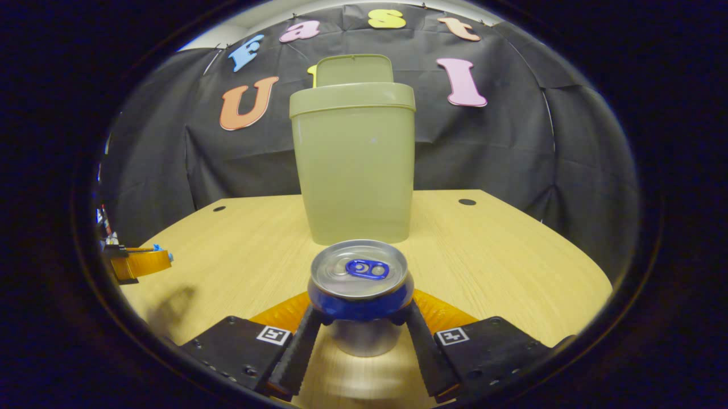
**How far is the bin at (354, 165) to the can at (359, 295)?
A) 14.4 centimetres
B) 22.0 centimetres
C) 51.5 centimetres
D) 33.7 centimetres**
B

**How far is point (289, 132) to point (511, 262)?
A) 43.9 centimetres
B) 81.8 centimetres**
B

**How far is point (426, 79) to point (496, 109)?
A) 32.2 centimetres
B) 21.4 centimetres**
A

